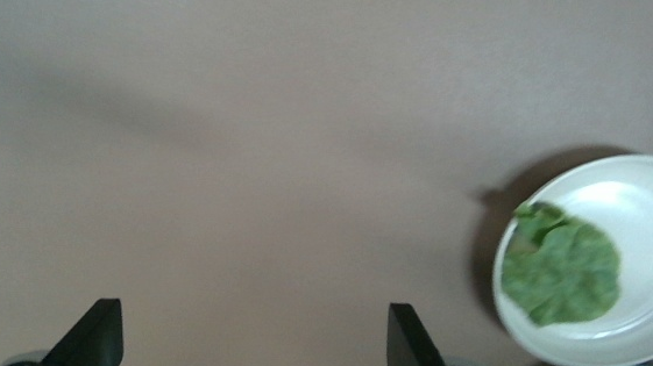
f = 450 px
Question: Which way should the beige plate @ 618,196 slide to reach the farther side edge of the photo, right or left?
Answer: left

Question: To get the lettuce @ 560,271 farther from the gripper, should someone slide it right or left in the camera image?
Answer: right

